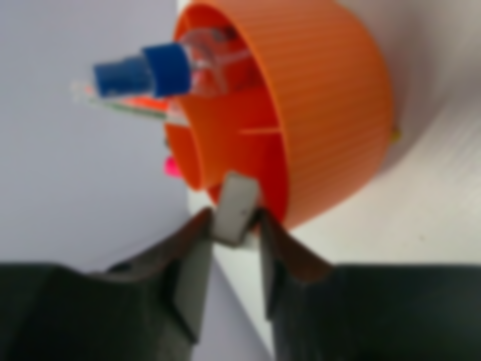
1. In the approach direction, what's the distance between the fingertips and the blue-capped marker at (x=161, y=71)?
3.2 cm
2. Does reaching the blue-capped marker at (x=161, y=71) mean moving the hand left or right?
left
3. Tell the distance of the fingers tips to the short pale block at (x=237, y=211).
1.8 cm
